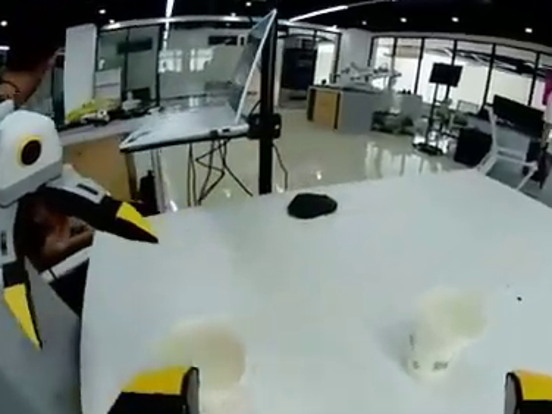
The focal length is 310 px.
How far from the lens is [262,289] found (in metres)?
0.409

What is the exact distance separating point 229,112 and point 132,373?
0.600 metres

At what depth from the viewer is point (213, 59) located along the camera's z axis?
5543 millimetres

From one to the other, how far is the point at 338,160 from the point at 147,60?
14.752 feet

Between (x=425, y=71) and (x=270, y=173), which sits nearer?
(x=270, y=173)

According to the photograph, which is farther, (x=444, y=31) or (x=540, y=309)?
(x=444, y=31)

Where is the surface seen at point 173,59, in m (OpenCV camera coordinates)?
(-2.153, -2.875, 5.447)

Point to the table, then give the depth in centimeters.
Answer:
(319, 273), 44.1 centimeters

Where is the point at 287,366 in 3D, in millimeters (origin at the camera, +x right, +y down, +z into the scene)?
(5, 165, 295)

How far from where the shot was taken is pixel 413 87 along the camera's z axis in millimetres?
5024

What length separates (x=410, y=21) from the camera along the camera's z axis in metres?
4.728

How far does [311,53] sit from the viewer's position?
5.596 metres

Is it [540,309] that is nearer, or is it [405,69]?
[540,309]

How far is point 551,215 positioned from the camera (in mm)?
660

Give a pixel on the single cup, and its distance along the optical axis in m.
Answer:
(441, 329), 0.226 m

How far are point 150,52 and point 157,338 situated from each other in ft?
21.210

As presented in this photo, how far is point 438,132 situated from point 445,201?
4323mm

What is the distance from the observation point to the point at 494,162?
1724mm

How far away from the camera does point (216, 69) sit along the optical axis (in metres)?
5.612
